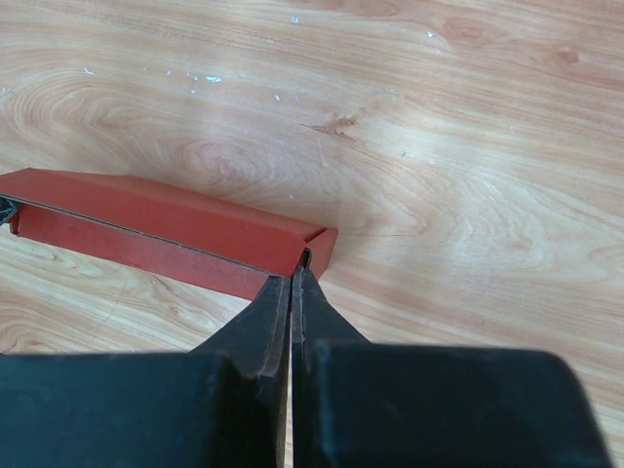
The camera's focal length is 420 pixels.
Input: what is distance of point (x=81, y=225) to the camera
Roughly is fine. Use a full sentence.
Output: Seen from the camera, point (x=81, y=225) lies at a depth of 164 millimeters.
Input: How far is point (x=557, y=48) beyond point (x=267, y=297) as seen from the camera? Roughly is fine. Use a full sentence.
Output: Behind point (x=267, y=297), at a greater camera distance, sits point (x=557, y=48), by 86 millimeters.
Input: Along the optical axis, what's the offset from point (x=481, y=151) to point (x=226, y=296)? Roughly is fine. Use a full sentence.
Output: The camera's distance to point (x=226, y=296) is greater than its distance to point (x=481, y=151) by 32 millimeters.
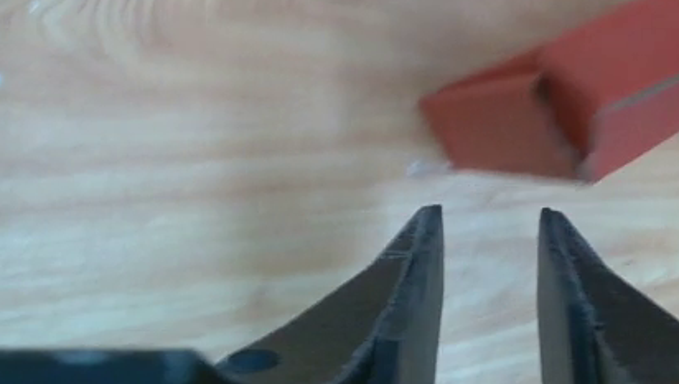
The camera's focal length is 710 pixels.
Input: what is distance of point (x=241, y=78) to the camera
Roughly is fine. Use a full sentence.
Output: Seen from the camera, point (x=241, y=78) lies at a depth of 202 millimeters.
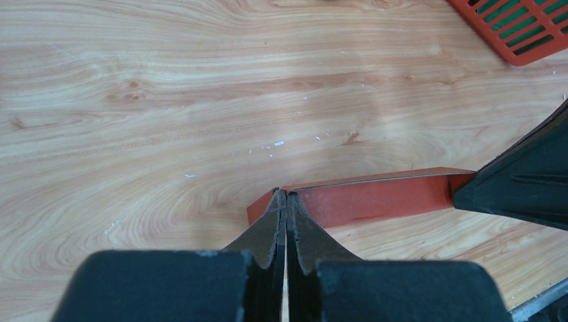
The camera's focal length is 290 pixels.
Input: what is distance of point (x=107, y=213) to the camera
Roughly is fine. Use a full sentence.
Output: Seen from the camera, point (x=107, y=213) lies at a depth of 200 millimeters.
